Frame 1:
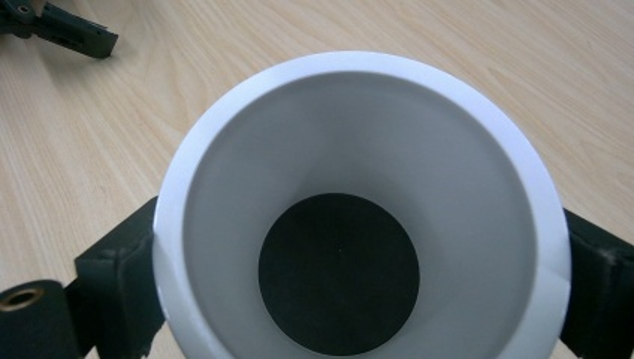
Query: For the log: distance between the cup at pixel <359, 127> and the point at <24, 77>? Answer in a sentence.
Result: The cup at pixel <359, 127> and the point at <24, 77> sit about 0.262m from each other.
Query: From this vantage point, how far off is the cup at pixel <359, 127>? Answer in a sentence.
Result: The range from the camera to the cup at pixel <359, 127> is 0.099m.
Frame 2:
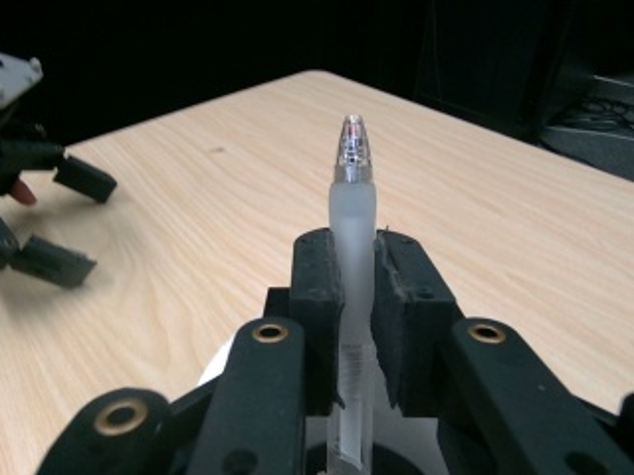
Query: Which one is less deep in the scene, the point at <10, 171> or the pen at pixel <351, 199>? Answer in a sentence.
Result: Comparing the point at <10, 171> with the pen at pixel <351, 199>, the nearer to the camera is the pen at pixel <351, 199>.
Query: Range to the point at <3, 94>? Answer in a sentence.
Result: The camera is separated from the point at <3, 94> by 0.218m.
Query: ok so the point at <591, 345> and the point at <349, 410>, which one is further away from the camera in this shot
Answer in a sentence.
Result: Of the point at <591, 345> and the point at <349, 410>, the one sitting further away is the point at <591, 345>.
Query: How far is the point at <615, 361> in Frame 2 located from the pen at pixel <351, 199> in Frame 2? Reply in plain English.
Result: Straight-line distance, the point at <615, 361> in Frame 2 to the pen at pixel <351, 199> in Frame 2: 0.205m.
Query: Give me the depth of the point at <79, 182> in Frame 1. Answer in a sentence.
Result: Looking through the camera, the point at <79, 182> in Frame 1 is about 0.195m away.
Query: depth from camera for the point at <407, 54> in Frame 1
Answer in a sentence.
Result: Along the camera's viewing axis, the point at <407, 54> in Frame 1 is 0.230m out.
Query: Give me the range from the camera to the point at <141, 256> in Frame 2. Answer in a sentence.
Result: Seen from the camera, the point at <141, 256> in Frame 2 lies at a depth of 0.295m.
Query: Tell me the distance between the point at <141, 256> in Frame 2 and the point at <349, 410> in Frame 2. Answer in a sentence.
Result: A straight line from the point at <141, 256> in Frame 2 to the point at <349, 410> in Frame 2 would be 0.239m long.
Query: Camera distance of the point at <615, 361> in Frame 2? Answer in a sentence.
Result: Along the camera's viewing axis, the point at <615, 361> in Frame 2 is 0.221m out.
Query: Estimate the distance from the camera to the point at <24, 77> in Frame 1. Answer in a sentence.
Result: In camera coordinates, the point at <24, 77> in Frame 1 has a depth of 0.229m.
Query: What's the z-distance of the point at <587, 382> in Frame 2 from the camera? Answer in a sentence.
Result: Relative to the camera, the point at <587, 382> in Frame 2 sits at a depth of 0.212m.
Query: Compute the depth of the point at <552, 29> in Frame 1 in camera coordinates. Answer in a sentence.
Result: The scene depth at the point at <552, 29> in Frame 1 is 0.237m.
